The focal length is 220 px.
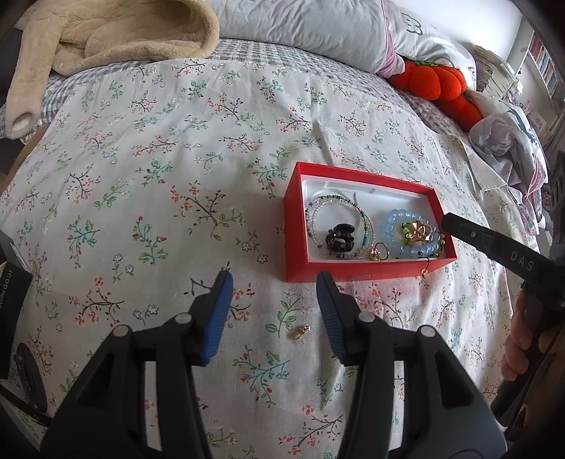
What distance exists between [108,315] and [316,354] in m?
0.18

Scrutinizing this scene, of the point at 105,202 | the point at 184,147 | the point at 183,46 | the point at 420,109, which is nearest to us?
the point at 105,202

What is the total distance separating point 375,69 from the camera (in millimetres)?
492

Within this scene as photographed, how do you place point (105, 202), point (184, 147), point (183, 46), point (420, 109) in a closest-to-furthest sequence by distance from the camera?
point (105, 202)
point (184, 147)
point (183, 46)
point (420, 109)

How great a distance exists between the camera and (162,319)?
0.14 m

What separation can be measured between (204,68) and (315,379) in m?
0.45

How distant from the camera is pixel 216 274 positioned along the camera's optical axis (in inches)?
6.77

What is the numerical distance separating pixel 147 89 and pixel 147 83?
0.01 m

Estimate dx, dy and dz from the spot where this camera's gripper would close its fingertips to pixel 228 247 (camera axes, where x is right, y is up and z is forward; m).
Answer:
(-0.038, 0.013, 0.055)

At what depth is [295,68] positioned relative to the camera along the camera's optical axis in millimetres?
348

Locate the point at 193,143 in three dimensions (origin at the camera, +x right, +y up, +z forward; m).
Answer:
(-0.101, 0.100, 0.249)

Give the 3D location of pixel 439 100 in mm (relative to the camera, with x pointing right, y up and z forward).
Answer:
(619, 454, 531)

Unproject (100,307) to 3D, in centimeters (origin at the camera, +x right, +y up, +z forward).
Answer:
(-14.7, -7.3, 13.1)

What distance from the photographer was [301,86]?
1.072 ft

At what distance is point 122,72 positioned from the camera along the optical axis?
0.27 meters

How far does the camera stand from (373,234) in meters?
0.18

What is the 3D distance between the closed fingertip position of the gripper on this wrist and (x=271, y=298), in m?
0.06

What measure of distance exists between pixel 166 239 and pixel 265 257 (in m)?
0.09

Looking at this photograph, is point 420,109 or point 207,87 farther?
point 420,109

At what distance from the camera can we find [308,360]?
0.15m

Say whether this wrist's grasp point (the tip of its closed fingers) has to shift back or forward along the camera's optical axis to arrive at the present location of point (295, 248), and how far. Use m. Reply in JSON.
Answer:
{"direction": "forward", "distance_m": 0.036}

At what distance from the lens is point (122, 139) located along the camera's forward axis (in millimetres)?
228

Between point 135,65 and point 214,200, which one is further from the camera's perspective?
point 135,65

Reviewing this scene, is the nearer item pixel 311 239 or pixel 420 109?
pixel 311 239

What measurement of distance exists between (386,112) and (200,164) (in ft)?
1.22

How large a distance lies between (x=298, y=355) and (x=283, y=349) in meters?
0.01

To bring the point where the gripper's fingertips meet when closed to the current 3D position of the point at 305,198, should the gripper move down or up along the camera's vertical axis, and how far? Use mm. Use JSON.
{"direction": "up", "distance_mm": 56}
